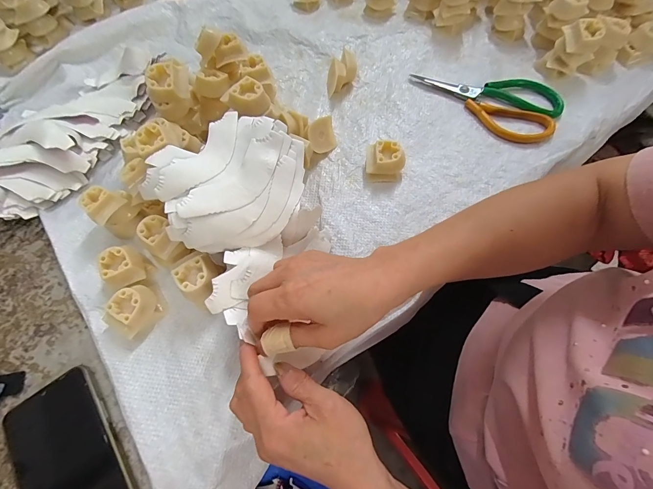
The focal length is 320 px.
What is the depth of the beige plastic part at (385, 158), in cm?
37.7
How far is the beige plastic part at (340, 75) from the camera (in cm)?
43.8
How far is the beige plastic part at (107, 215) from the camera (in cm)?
35.7
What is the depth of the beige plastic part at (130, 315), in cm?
31.5
